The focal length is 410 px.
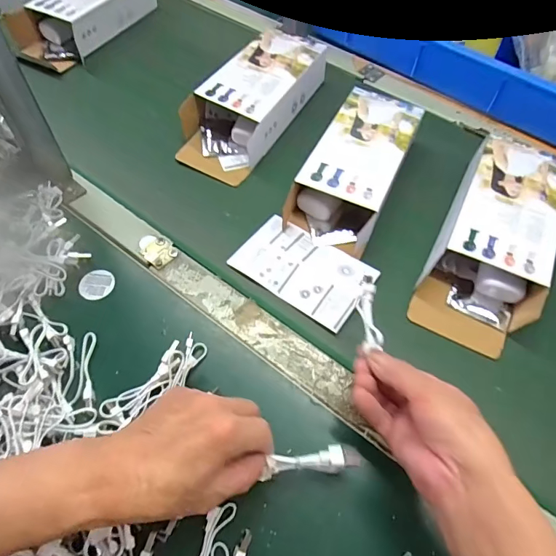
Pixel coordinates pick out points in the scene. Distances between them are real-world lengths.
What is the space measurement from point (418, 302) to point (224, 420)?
0.254 meters

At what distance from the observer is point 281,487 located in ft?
1.079

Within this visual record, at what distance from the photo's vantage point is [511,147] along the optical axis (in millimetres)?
478

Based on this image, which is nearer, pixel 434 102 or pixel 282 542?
pixel 282 542

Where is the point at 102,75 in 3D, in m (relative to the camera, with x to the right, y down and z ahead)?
(-0.274, -0.316, 0.643)

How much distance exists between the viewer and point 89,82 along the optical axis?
24.97 inches

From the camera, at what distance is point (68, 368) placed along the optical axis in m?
0.366

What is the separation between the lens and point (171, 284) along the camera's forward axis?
1.400 feet

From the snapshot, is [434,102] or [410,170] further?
[434,102]

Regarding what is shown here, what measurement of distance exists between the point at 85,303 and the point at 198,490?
0.777 feet

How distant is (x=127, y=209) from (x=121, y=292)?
0.118 m

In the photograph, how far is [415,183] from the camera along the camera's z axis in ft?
1.745

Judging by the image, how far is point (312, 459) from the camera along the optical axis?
310 millimetres

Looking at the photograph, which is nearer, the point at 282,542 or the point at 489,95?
the point at 282,542

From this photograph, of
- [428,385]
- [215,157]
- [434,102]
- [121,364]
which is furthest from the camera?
[434,102]

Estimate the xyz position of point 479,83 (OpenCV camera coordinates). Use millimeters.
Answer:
(273, -263, 559)

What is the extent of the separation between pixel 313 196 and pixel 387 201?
0.368 feet

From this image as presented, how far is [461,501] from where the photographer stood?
24.2 cm

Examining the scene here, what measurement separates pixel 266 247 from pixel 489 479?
29.7cm

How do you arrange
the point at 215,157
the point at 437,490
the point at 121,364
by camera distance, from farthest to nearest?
the point at 215,157
the point at 121,364
the point at 437,490

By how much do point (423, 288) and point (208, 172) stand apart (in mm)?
293

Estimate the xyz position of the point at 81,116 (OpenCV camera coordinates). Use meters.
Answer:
(-0.299, -0.246, 0.630)

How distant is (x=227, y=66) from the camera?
21.42 inches
